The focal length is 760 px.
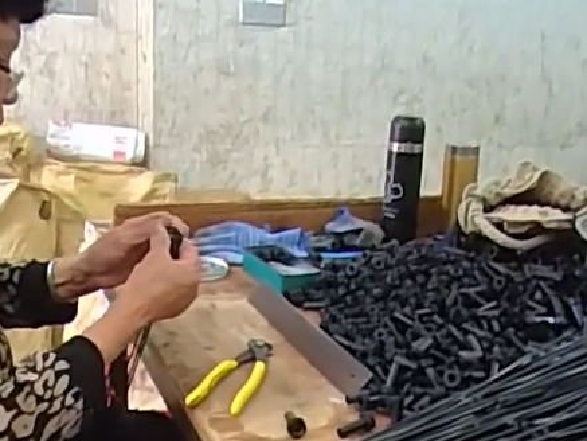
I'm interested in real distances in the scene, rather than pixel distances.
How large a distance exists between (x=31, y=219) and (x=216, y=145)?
764 millimetres

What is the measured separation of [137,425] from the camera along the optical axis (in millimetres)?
899

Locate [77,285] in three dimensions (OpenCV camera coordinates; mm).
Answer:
(-265, 80, 940)

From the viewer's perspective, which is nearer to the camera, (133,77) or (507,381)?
(507,381)

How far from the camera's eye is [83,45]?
8.696 ft

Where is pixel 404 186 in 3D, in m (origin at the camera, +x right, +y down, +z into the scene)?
(0.193, -0.059, 1.303)

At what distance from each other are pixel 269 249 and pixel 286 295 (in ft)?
0.481

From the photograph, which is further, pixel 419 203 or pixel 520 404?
pixel 419 203

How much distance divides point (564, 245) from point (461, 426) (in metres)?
0.576

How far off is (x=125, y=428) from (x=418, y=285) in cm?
40.9

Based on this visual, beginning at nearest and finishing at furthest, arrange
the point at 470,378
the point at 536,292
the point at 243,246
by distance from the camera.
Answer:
the point at 470,378 < the point at 536,292 < the point at 243,246

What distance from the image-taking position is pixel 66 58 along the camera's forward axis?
2750 mm

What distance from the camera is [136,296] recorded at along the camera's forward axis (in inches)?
32.22

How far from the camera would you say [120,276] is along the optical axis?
933 mm

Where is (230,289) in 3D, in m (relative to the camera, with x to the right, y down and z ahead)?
(-0.092, 0.101, 1.108)

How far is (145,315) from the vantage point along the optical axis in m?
0.813

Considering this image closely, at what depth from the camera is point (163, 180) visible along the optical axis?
2193 millimetres

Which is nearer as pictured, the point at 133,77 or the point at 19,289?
the point at 19,289

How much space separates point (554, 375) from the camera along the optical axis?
0.751 meters

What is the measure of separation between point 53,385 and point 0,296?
304 mm

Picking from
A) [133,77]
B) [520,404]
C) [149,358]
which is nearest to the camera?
[520,404]

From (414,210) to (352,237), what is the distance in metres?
0.142

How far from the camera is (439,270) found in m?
1.041
